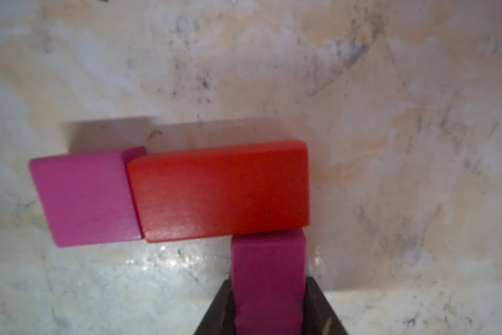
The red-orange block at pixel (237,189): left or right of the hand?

Left for the red-orange block at pixel (237,189).

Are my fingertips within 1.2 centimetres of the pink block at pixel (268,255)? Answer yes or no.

no

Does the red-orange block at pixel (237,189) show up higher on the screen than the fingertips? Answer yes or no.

Yes.

